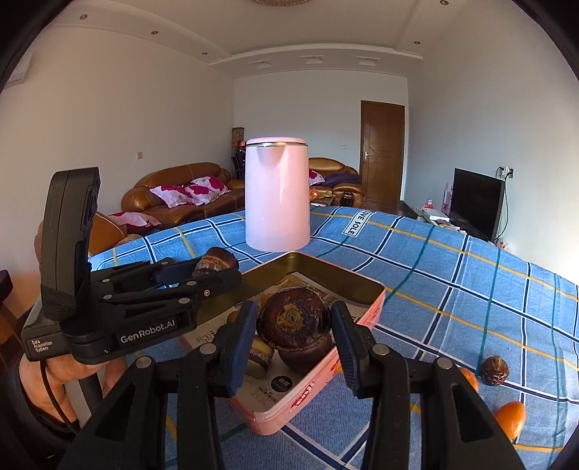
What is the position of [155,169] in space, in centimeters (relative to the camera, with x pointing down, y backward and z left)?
(-107.0, -243.1, 183.9)

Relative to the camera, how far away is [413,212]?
11.301 feet

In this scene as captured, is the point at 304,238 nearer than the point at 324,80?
Yes

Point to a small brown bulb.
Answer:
(494,369)

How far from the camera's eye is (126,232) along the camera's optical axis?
1.13 metres

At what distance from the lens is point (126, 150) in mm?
1904

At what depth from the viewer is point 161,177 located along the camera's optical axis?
2.26 meters

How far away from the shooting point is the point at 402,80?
299.5 centimetres

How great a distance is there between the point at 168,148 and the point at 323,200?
2.35 m

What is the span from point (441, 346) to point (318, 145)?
14.049 ft

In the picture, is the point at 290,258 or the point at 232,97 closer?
the point at 290,258

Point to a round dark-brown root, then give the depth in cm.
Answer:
[295, 329], 11.3 cm

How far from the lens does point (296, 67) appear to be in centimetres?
320.5

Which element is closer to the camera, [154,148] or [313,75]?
[154,148]

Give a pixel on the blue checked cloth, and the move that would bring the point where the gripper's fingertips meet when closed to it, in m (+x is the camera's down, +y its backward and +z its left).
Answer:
(452, 289), offset (0.029, -0.155, -0.256)

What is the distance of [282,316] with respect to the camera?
0.12 meters

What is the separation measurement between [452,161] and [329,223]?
244.9 cm

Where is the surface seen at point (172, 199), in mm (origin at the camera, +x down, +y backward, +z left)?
(-510, -2020, 1232)

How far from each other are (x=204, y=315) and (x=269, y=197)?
9.39 inches

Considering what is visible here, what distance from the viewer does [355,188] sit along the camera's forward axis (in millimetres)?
3190
